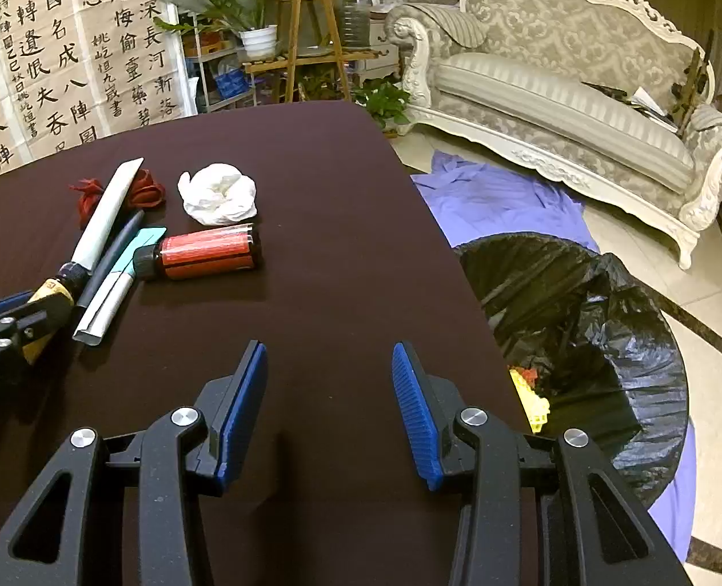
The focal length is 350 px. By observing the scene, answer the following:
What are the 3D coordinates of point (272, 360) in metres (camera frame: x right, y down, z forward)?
(-0.038, 0.030, 0.147)

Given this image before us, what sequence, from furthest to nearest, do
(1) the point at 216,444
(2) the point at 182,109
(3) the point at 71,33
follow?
(2) the point at 182,109 > (3) the point at 71,33 > (1) the point at 216,444

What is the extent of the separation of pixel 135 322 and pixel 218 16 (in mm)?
1436

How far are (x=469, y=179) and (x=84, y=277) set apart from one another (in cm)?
147.8

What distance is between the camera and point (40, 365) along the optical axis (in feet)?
0.421

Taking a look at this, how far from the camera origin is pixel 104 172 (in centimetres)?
26.4

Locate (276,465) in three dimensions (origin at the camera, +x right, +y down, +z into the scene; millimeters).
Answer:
(-30, 65, 117)

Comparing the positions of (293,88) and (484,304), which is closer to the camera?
(484,304)

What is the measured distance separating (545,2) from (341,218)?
2.134m

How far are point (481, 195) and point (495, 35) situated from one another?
44.03 inches

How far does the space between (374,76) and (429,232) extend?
2624 millimetres

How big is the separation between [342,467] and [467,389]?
0.060 m

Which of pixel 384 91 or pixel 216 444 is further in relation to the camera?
pixel 384 91

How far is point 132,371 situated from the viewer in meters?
0.136

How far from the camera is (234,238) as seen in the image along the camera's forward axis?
167mm

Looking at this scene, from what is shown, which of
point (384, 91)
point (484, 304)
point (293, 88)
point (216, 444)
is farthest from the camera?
point (384, 91)

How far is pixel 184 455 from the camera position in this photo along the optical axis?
63 mm

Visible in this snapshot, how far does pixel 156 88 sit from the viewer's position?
3.010 feet

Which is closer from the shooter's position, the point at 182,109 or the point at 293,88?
the point at 182,109

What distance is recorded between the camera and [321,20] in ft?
3.788

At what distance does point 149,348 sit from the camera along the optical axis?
0.477 ft

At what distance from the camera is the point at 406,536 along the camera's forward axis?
10.2 centimetres

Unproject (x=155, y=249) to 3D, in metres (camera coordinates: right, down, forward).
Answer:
(-0.108, -0.022, 0.163)
